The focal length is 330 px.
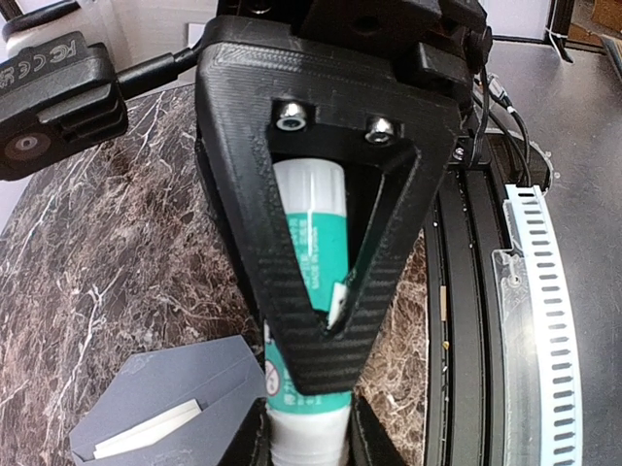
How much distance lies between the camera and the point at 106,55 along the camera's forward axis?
71 millimetres

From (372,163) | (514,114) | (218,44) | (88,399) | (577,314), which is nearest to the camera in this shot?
(218,44)

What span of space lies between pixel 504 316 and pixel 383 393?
0.11 meters

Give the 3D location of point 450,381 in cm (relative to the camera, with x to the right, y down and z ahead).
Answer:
(10.8, 10.7, 21.2)

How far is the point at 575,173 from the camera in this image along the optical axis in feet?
0.88

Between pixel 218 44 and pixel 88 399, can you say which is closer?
pixel 218 44

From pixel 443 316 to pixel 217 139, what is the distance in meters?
0.23

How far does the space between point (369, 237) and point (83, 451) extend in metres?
0.33

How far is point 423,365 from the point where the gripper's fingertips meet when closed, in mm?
159

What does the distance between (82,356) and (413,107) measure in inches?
14.50

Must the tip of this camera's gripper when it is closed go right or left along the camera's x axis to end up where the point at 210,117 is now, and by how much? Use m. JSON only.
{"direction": "left", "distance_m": 0.022}

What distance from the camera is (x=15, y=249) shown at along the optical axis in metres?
0.41

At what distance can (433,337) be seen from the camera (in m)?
0.23

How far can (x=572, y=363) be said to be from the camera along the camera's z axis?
184 mm

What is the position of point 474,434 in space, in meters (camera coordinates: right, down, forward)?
(0.121, 0.140, 0.184)

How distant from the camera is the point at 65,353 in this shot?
0.29 m

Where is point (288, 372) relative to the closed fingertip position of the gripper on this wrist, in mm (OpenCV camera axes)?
(-6, -21, -17)

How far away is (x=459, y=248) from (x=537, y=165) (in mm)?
143

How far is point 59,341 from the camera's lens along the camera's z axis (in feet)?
0.98

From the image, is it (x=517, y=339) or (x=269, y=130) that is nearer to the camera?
(x=269, y=130)

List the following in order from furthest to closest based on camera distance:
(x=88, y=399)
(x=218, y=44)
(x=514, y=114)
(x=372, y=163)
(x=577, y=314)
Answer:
(x=514, y=114), (x=88, y=399), (x=577, y=314), (x=372, y=163), (x=218, y=44)

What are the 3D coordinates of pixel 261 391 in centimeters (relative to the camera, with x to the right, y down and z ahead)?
(-3.0, 11.4, 22.3)

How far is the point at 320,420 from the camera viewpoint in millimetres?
73

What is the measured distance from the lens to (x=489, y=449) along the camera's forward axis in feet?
0.57

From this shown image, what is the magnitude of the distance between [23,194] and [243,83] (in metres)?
0.69

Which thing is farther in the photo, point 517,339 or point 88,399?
point 88,399

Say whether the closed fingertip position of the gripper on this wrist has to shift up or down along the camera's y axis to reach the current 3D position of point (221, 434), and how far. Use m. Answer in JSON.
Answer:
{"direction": "down", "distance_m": 0.092}
